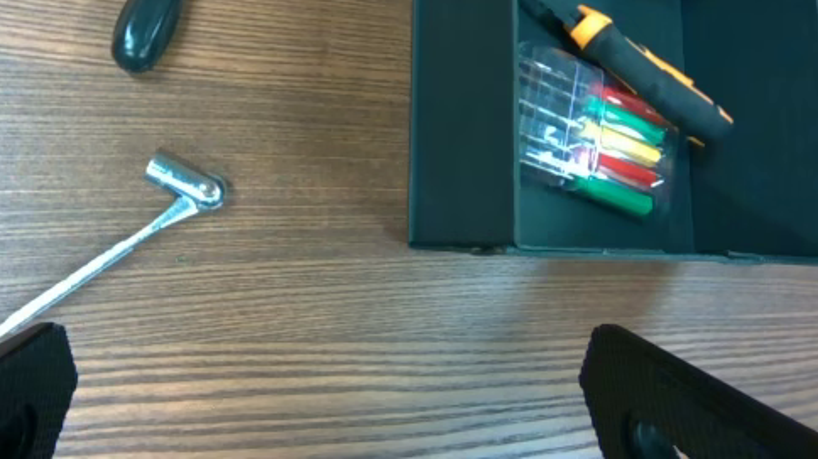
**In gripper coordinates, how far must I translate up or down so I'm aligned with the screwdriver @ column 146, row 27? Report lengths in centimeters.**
up 2.1 centimeters

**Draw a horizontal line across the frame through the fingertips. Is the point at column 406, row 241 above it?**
yes

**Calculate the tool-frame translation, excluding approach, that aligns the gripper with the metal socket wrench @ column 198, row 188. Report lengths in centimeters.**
left 5.5 centimeters, down 4.0 centimeters

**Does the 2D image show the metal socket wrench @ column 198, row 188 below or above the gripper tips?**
above

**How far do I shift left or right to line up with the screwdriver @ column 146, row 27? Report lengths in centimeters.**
left 7.7 centimeters

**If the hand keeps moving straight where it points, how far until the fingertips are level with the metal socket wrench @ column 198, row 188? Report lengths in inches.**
5.1 inches

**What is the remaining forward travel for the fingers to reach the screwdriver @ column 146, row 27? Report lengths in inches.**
6.1 inches

